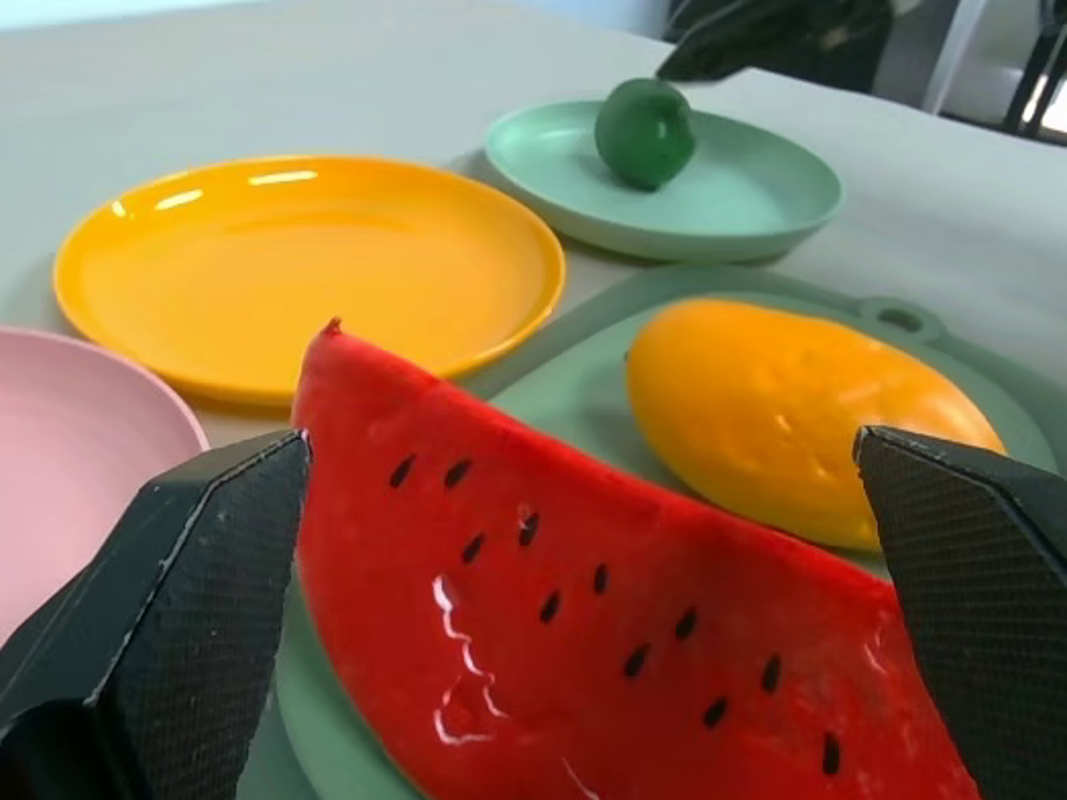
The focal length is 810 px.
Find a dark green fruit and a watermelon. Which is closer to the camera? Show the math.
Dark green fruit: pixel (642, 127), depth ≈ 42.3 cm
Watermelon: pixel (615, 672), depth ≈ 13.2 cm
Comparison: 13.2 < 42.3
Closer to the camera: watermelon
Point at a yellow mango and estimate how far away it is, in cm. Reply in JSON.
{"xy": [750, 397], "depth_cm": 22.0}
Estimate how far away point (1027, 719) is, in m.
0.069
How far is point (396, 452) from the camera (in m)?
0.162
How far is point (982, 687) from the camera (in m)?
0.076
